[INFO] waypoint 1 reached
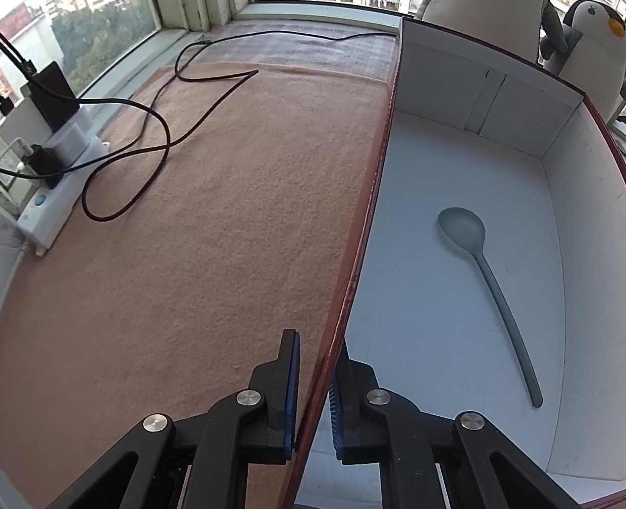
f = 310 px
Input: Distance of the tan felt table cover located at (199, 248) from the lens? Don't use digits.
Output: Twenty-one centimetres
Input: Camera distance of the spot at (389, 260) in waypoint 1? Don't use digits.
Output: Twenty centimetres
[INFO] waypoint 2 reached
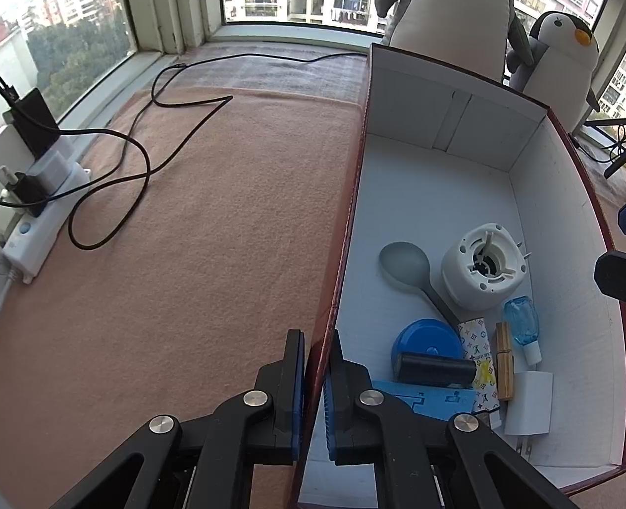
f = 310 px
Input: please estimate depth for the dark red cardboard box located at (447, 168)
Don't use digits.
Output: Twenty-nine centimetres
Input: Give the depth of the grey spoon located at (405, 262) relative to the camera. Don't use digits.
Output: Twenty-three centimetres
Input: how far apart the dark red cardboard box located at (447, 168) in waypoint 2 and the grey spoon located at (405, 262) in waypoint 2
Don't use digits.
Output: Thirteen centimetres
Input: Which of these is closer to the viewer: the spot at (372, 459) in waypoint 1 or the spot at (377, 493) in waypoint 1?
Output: The spot at (372, 459) in waypoint 1
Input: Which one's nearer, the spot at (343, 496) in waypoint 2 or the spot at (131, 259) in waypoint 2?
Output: The spot at (343, 496) in waypoint 2
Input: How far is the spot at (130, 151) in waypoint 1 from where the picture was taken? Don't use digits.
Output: Twenty-five centimetres
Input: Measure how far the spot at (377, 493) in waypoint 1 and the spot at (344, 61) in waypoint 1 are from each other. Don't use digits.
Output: Forty-three centimetres
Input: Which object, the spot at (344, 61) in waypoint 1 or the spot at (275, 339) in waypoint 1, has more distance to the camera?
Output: The spot at (344, 61) in waypoint 1
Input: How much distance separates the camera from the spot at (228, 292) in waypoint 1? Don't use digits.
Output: Nineteen centimetres
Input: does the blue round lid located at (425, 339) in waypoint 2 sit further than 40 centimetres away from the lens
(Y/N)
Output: N
